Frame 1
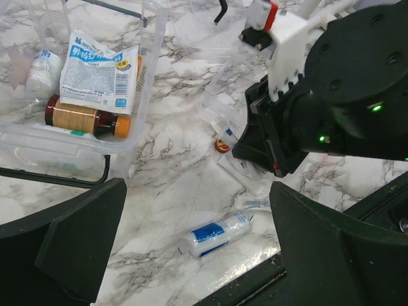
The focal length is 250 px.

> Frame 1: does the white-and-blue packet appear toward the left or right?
Left.
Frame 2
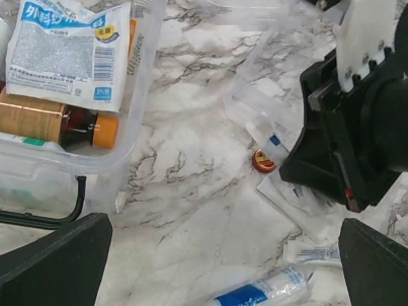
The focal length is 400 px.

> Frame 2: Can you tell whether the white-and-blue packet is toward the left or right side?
Left.
